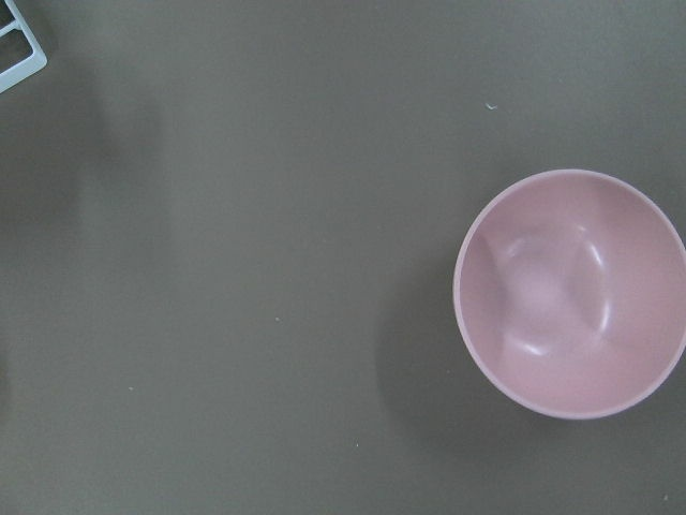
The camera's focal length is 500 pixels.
[INFO] depth reading for the surface at (124, 215): 31.9 cm
[INFO] estimated depth of the surface at (447, 189): 32.8 cm
[INFO] camera range to the surface at (345, 192): 32.5 cm
[INFO] distance the surface at (447, 189) to the surface at (423, 42): 10.0 cm
[INFO] the surface at (249, 387) depth value: 31.4 cm
[INFO] distance camera to the surface at (471, 283): 30.1 cm
[INFO] the surface at (314, 64) distance from lens: 33.0 cm
